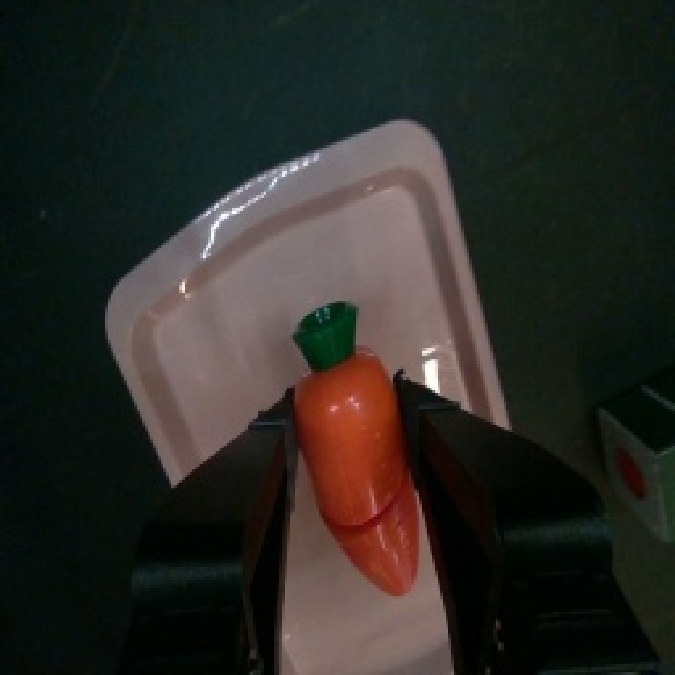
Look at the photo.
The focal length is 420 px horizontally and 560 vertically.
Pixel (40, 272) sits 17.6 cm from the camera.
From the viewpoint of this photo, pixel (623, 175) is 18.2 cm away.
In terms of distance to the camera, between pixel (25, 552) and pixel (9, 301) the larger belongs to pixel (25, 552).
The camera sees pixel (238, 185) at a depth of 17.2 cm.
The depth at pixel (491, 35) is 16.6 cm.
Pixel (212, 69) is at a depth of 16.2 cm.
